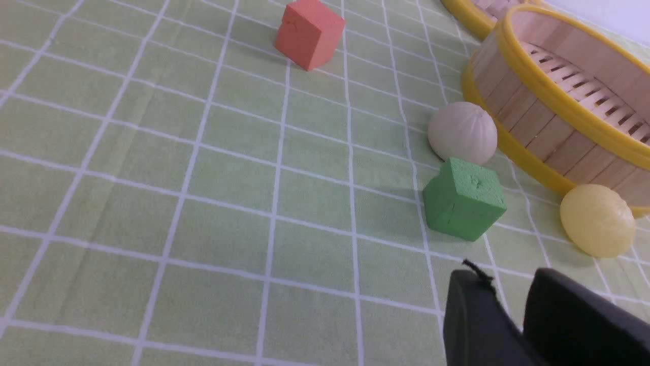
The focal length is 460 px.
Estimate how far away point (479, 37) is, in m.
0.520
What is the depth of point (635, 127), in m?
0.467
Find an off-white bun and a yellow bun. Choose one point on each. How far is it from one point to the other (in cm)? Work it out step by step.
Off-white bun: at (461, 131), depth ≈ 33.0 cm
Yellow bun: at (596, 219), depth ≈ 31.1 cm
Difference in the image plane ≈ 10.5 cm
Depth difference = 33.0 − 31.1 = 1.9 cm
Total distance = √(difference in the image plane² + depth difference²) = √(10.5² + 1.9²) = 10.7 cm
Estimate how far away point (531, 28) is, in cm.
47.3
